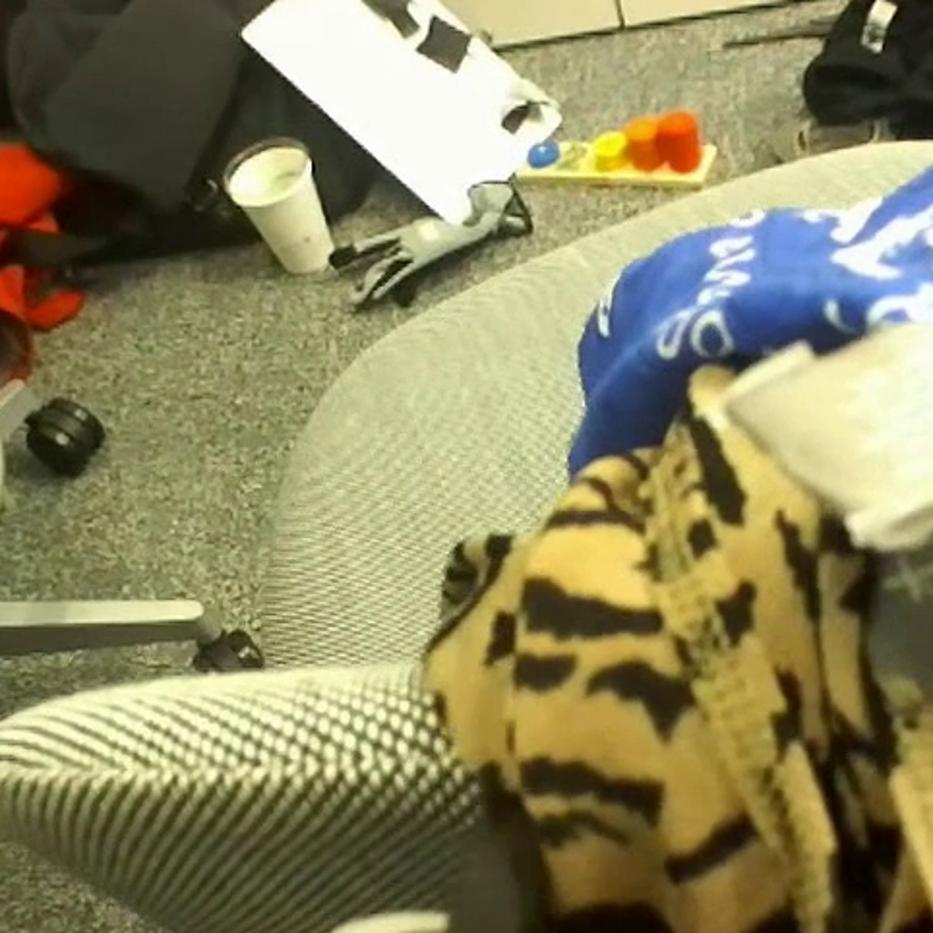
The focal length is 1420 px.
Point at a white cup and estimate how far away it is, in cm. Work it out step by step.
Position in the image: (273, 192)
Edges: (260, 144), (294, 273)
Span in pixels = √((294 − 260)² + (273 − 144)²) = 133 px
Physical span ≈ 14.1 cm
Distance = focal length × physical span ÷ span in pixels = 1420 × 14.1 ÷ 133 = 150.5 cm
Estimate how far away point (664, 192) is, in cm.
149.2
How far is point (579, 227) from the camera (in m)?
1.493
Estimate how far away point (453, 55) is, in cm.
158.9
